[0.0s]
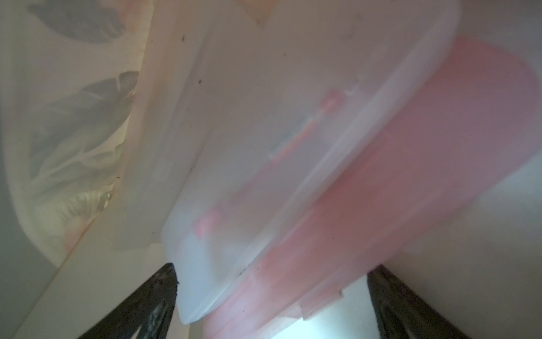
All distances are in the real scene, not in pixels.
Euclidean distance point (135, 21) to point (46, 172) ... 15.6 centimeters.
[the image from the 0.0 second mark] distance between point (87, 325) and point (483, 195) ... 34.0 centimeters.
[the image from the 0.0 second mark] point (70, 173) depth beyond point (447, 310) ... 10.8 centimeters.
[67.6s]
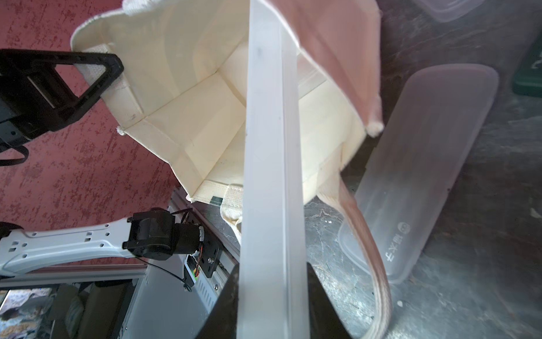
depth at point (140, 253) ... 37.3 centimeters.
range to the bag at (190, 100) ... 28.3 centimeters.
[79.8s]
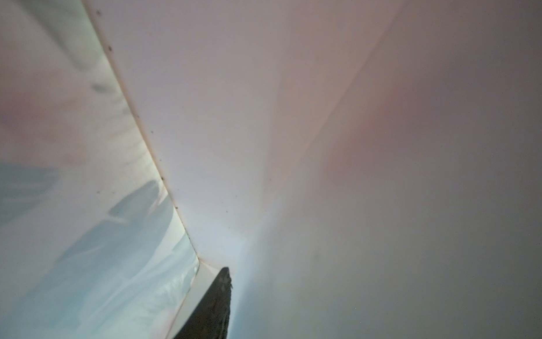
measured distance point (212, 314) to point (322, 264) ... 5.8 centimeters.
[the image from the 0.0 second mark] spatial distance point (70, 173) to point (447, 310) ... 30.7 centimeters.
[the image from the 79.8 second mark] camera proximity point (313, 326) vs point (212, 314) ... Point (212, 314).
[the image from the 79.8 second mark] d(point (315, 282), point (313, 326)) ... 1.8 centimeters.
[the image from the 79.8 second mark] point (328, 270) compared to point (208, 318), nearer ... Point (208, 318).
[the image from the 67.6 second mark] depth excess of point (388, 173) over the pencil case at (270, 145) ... 14.1 centimeters.
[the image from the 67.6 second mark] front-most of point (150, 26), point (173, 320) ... Point (150, 26).
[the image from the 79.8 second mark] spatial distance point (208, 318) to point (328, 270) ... 6.1 centimeters.
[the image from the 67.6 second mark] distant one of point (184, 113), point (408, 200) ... Point (184, 113).
